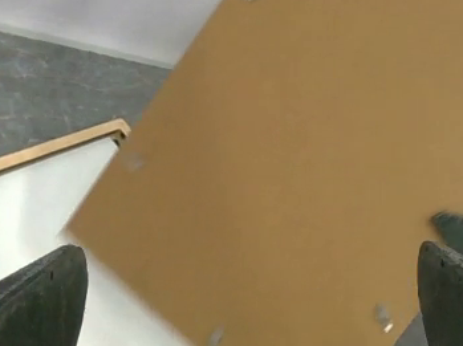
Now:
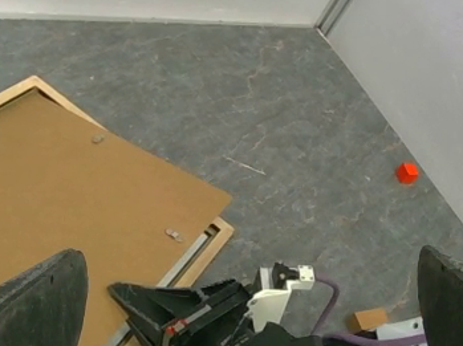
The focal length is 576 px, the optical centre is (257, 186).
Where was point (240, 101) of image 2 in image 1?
hidden
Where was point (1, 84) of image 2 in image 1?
[85, 118]
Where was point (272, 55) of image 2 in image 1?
hidden
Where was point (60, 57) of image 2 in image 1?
[145, 102]
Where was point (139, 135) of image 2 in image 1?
hidden
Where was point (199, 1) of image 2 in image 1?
hidden
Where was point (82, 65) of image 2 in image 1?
hidden
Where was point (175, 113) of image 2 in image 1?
hidden
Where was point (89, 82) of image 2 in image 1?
hidden
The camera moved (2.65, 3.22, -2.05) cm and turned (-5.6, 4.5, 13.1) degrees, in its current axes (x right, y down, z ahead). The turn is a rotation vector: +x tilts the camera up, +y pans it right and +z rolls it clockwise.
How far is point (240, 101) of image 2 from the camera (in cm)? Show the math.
Same point in image 1: hidden, so can't triangulate
Depth ≈ 93.8 cm
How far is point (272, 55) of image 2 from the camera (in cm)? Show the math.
Same point in image 1: hidden, so can't triangulate
Depth ≈ 105.9 cm
